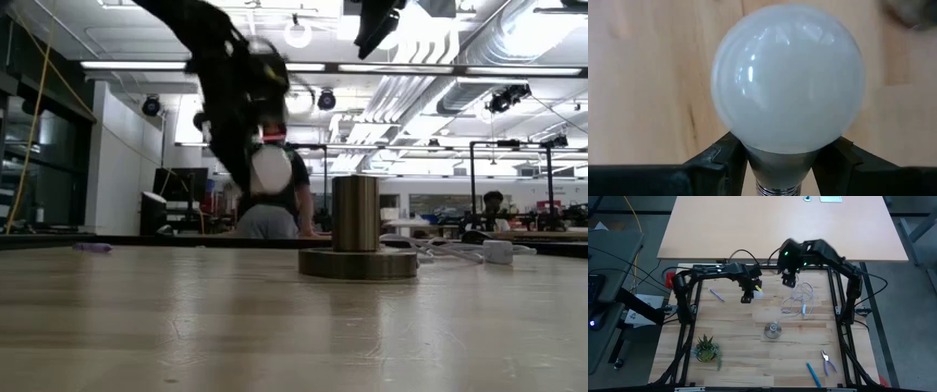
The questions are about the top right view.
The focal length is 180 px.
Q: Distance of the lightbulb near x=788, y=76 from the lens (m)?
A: 0.057
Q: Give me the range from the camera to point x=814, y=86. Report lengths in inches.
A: 2.2
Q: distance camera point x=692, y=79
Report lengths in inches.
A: 7.5
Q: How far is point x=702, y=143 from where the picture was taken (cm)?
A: 19.3
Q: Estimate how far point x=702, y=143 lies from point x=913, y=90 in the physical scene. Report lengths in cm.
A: 25.3
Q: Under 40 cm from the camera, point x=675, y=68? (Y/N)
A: Y
